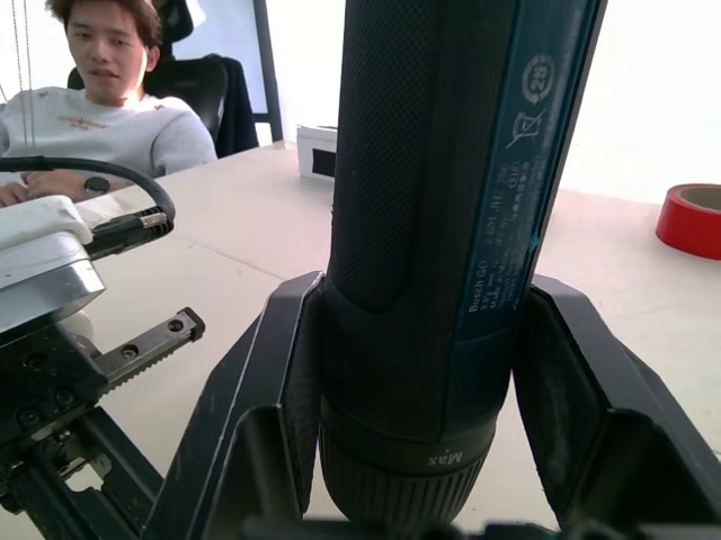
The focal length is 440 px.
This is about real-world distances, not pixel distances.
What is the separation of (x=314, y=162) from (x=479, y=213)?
0.659m

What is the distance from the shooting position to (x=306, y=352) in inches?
2.85

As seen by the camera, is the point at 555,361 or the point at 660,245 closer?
the point at 555,361

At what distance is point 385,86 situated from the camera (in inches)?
2.37

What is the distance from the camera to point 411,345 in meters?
0.069

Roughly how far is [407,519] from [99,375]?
0.346 ft

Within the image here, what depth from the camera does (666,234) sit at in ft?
1.598

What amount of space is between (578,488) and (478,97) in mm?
57

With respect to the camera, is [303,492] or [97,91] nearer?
[303,492]

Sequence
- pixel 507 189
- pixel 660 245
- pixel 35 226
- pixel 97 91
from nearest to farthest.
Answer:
1. pixel 507 189
2. pixel 35 226
3. pixel 660 245
4. pixel 97 91

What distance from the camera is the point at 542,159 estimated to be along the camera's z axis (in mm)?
61

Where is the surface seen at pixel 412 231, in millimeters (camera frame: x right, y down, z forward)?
(7, -5, 63)

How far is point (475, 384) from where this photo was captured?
7.4 cm

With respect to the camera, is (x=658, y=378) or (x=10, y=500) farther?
(x=10, y=500)

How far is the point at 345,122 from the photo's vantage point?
2.65 inches

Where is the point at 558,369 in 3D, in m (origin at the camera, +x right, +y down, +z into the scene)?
(0.030, 0.016, 0.067)

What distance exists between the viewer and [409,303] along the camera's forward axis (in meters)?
0.067

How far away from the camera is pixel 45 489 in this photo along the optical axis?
0.407ft

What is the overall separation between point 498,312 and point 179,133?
1.052 metres

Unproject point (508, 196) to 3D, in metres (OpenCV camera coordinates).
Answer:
(0.020, -0.010, 0.060)

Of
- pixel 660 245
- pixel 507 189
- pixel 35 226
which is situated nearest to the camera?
pixel 507 189

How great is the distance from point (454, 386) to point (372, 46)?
5.4 cm

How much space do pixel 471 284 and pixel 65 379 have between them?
0.130m
